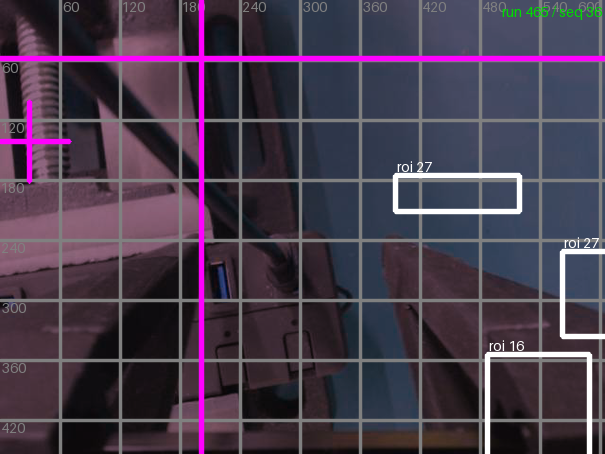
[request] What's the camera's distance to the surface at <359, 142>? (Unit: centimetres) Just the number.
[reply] 25.4
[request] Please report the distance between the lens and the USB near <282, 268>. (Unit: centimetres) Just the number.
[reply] 15.5
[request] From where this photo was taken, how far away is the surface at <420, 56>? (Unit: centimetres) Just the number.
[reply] 26.3
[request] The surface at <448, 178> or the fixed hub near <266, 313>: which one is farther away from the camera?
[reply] surface at <448, 178>
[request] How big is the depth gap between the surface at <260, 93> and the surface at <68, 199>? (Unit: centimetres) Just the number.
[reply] 5.3
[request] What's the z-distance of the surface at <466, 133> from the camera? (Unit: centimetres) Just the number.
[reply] 25.8
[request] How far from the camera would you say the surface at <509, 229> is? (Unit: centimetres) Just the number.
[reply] 25.2
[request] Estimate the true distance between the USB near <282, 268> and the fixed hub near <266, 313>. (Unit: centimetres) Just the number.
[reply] 3.4
